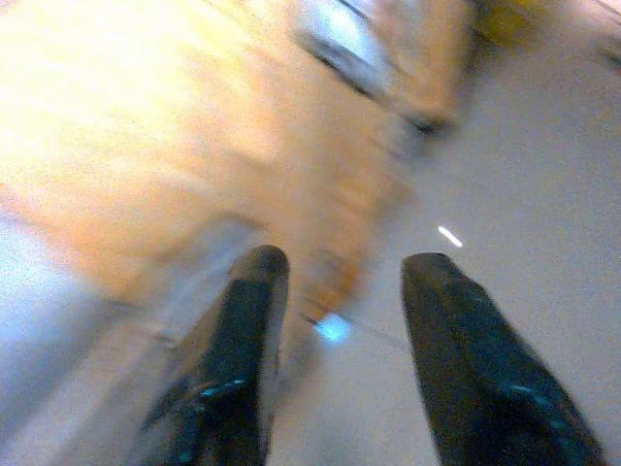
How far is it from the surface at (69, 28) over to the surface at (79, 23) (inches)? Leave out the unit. 0.3
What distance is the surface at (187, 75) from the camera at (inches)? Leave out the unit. 9.6
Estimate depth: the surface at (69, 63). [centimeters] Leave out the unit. 21.3
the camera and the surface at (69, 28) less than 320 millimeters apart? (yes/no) Yes.
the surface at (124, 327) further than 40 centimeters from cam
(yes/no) No.
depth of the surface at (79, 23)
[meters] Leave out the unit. 0.227
